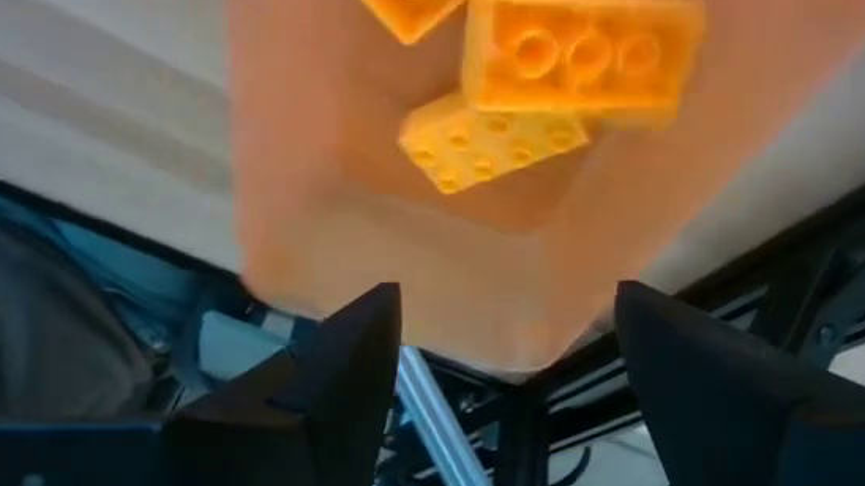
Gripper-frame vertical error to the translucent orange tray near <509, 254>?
down: 1.6in
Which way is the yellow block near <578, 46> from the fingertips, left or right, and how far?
right: 0.8in
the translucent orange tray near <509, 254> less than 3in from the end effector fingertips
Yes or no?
no
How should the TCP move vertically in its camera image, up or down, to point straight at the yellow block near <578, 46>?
up
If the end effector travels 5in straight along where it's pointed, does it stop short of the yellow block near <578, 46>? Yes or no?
no
